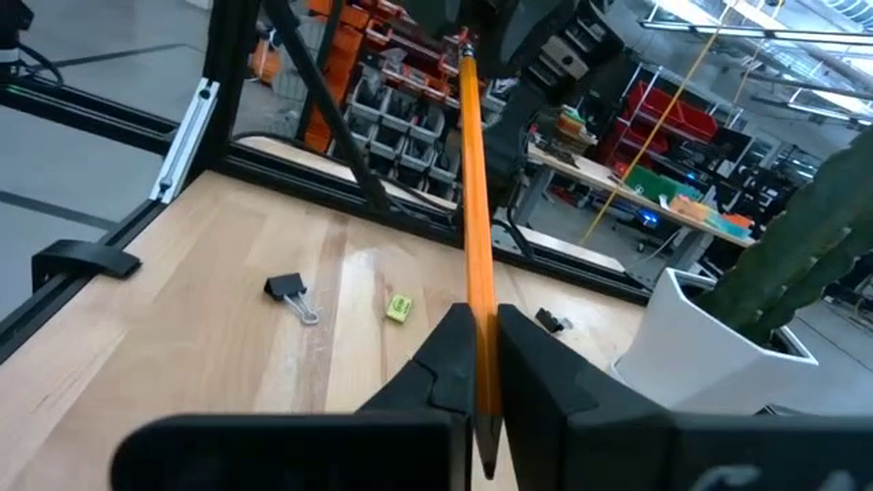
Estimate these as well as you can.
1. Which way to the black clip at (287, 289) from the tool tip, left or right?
left
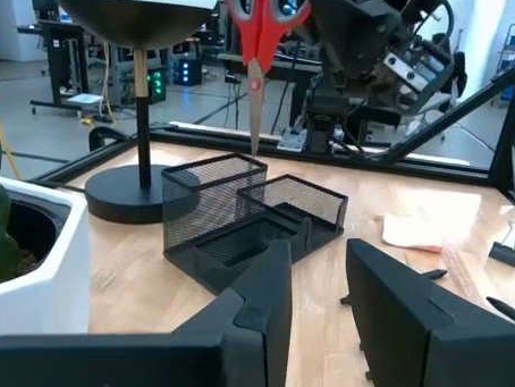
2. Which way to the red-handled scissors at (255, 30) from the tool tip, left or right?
left
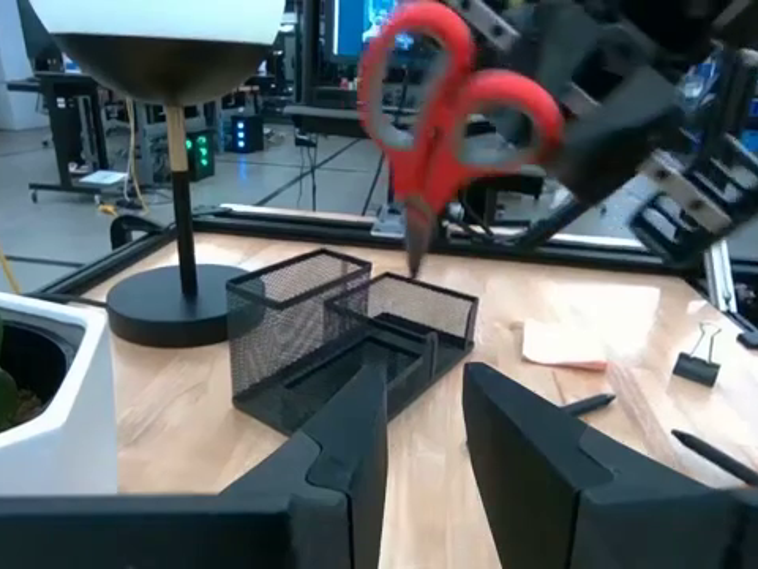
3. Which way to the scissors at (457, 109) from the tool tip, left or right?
right
